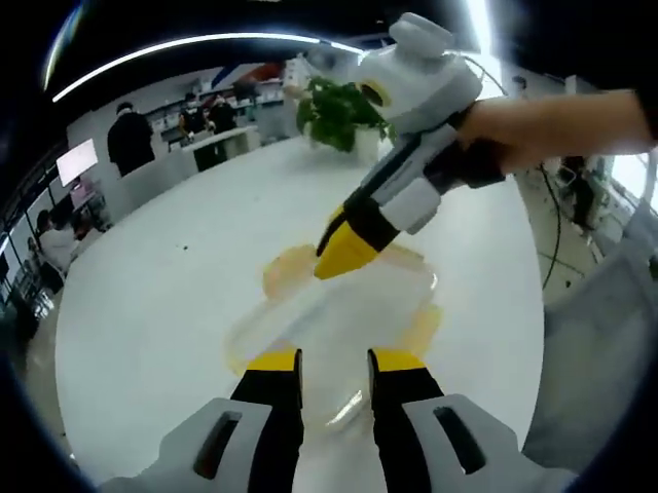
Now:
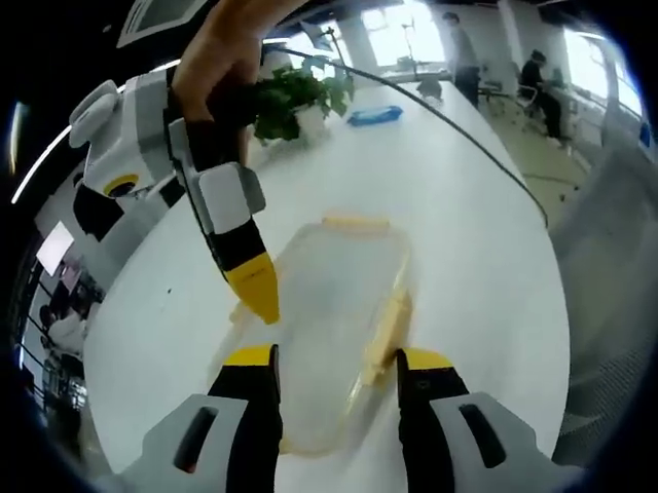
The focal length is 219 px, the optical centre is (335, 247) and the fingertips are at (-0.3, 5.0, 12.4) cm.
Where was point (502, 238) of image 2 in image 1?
[508, 299]
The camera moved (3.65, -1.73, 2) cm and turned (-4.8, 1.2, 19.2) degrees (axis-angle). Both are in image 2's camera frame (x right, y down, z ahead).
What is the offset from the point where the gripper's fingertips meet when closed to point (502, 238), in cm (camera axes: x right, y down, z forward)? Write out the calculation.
Match in image 1: (508, 299)
Lens distortion: large, but it mostly cancels out here
Corrected for the turn = (508, 299) rotated by (4.8, -1.2, -19.2) degrees = (504, 222)
Parallax in y = 222 - 238 = -16 px
Pixels from centre = 222 - 247 = -25 px
Depth = (focal length · move down - pixels from centre · move ahead) / parallax = (219 · (-1.73) - (-25) · 2) / (-16) = (-378.87 - (-50)) / (-16) = -328.87 / (-16) = 20.6 cm
Right of the camera ≈ 20.1 cm
Down from the camera ≈ -1.0 cm
Offset = (right, down, depth) - fingertips = (20.1, -1.0, 20.6) - (-0.3, 5.0, 12.4) = (20.4, -6.0, 8.2) cm
Would the fingertips close on that exact spot? no
